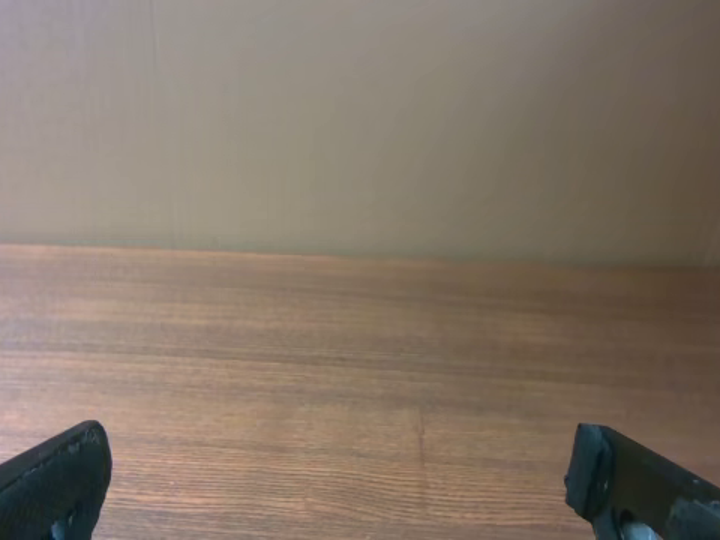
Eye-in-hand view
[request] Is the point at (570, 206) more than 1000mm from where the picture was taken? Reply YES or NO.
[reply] NO
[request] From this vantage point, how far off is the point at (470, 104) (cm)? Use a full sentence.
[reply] The distance from the camera to the point at (470, 104) is 56.7cm.
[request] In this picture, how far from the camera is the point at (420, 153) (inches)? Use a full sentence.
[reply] The range from the camera to the point at (420, 153) is 23.2in.
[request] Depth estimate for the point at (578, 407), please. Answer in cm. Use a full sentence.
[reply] The point at (578, 407) is at a depth of 38.8cm.
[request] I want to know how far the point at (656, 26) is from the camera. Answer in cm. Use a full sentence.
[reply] Relative to the camera, the point at (656, 26) sits at a depth of 53.2cm.
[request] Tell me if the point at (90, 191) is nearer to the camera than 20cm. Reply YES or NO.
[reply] NO
